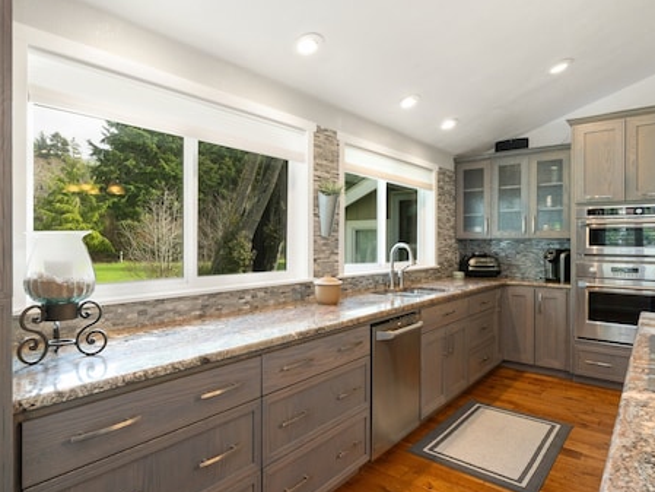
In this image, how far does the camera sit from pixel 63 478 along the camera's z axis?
1128mm

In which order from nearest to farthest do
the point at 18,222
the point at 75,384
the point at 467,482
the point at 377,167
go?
the point at 75,384 < the point at 18,222 < the point at 467,482 < the point at 377,167

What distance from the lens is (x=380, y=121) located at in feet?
11.8

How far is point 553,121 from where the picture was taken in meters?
4.63

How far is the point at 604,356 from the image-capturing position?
147 inches

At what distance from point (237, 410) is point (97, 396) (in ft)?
1.84

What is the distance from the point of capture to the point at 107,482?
1222mm

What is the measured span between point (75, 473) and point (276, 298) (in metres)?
1.62

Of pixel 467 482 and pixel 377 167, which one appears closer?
pixel 467 482

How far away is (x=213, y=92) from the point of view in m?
2.29

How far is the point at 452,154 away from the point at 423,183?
733 mm

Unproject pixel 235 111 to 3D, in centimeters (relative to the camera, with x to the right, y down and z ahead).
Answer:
(-55, -81, 246)

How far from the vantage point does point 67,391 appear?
111cm

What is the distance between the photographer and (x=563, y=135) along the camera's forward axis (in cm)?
458

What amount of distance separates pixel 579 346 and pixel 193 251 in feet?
11.8

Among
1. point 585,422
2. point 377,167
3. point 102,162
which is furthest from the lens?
point 377,167

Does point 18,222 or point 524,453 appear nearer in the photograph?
point 18,222

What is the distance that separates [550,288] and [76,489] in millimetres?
4185

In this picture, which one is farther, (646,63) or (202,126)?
(646,63)

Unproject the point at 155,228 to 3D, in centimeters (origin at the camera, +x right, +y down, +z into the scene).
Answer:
(-92, -9, 215)

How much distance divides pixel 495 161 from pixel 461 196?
0.53m

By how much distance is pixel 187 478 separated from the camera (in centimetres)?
143

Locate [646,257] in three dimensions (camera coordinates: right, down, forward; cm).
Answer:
(272, 10, 356)
